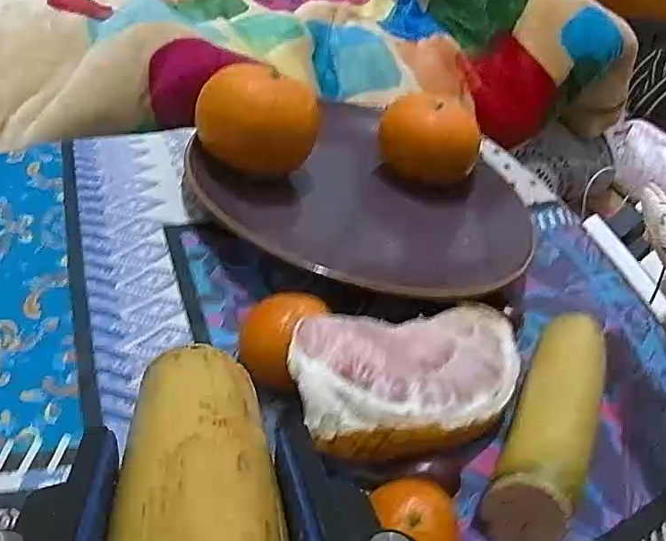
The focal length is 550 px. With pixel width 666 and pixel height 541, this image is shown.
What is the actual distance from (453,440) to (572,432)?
0.147ft

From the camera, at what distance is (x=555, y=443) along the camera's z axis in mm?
172

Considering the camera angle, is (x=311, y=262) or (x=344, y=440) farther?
(x=311, y=262)

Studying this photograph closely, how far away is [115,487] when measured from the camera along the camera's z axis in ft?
0.319

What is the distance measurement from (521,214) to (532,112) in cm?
42.7

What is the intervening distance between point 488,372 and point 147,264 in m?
0.152

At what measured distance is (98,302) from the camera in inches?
8.40

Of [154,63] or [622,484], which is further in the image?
[154,63]

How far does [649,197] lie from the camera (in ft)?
0.765

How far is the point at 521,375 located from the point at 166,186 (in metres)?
0.202

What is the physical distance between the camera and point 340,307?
0.245 metres

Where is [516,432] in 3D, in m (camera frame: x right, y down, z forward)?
(0.069, 0.056, 0.187)

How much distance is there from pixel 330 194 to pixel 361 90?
13.38 inches

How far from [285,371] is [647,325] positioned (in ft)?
0.797

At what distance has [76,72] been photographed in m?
0.434

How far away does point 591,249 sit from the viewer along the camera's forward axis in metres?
0.342

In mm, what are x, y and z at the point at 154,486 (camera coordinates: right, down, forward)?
(-32, 40, 93)

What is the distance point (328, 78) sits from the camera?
0.600 m

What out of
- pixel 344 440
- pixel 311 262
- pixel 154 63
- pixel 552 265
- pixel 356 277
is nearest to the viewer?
pixel 344 440

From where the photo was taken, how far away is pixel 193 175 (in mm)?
261

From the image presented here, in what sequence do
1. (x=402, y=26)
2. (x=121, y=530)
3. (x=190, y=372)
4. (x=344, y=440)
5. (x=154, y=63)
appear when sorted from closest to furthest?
1. (x=121, y=530)
2. (x=190, y=372)
3. (x=344, y=440)
4. (x=154, y=63)
5. (x=402, y=26)

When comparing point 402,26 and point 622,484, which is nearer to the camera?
point 622,484

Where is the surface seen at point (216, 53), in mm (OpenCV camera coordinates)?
(-97, -198, 464)
